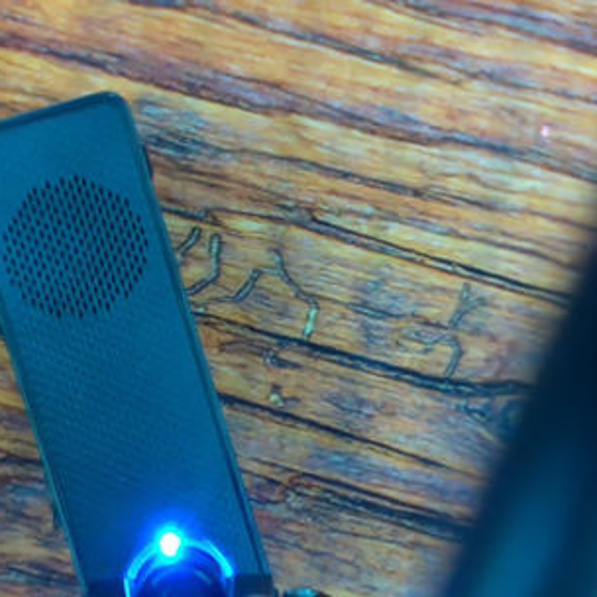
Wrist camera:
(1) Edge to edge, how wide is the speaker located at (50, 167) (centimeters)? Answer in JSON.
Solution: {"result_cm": 5.6}
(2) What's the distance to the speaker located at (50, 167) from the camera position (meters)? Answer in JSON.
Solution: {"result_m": 0.266}
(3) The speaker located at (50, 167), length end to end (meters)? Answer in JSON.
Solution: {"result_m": 0.134}
